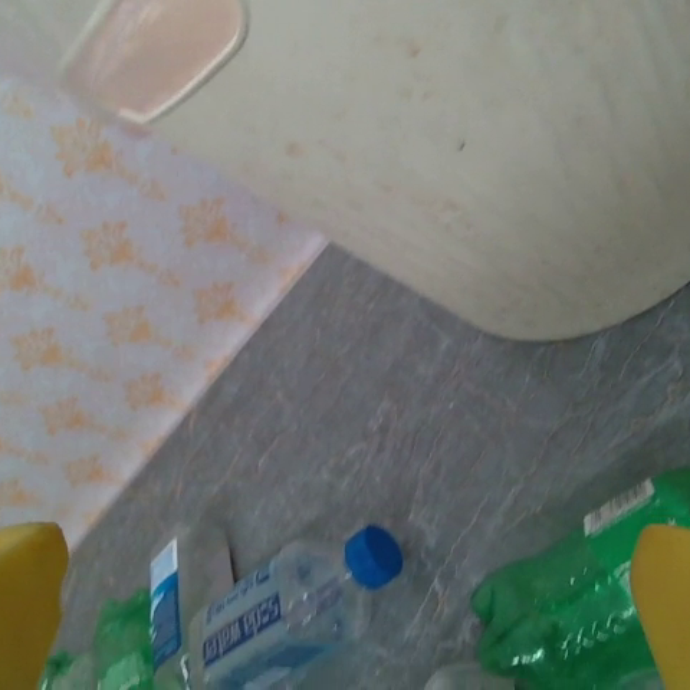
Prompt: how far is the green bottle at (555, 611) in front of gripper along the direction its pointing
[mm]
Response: 78

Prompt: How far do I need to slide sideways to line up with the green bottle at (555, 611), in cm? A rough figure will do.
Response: right: 8

